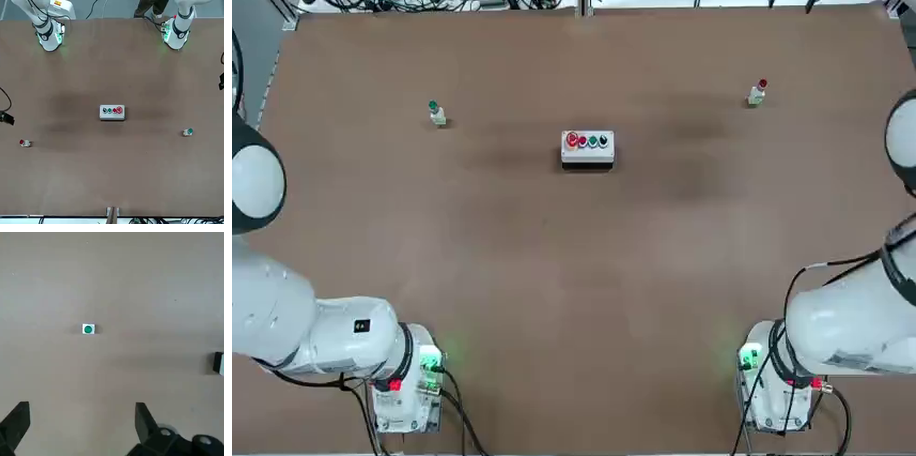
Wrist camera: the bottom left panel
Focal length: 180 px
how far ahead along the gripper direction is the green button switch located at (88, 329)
0.409m.
